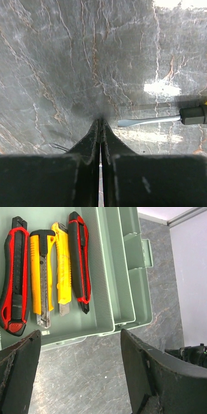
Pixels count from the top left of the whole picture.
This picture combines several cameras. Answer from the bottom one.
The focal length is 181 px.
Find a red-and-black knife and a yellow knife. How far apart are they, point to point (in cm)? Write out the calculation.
Red-and-black knife: at (14, 278), depth: about 23.8 cm
Yellow knife: at (62, 269), depth: about 27.5 cm
Gap in the image plane: about 6.3 cm
Depth gap = 27.5 - 23.8 = 3.7 cm
Distance = sqrt(gap in the image plane^2 + depth gap^2) = sqrt(6.3^2 + 3.7^2) = 7.3 cm
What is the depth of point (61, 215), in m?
0.293
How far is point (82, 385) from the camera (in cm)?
51.0
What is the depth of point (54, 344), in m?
0.253
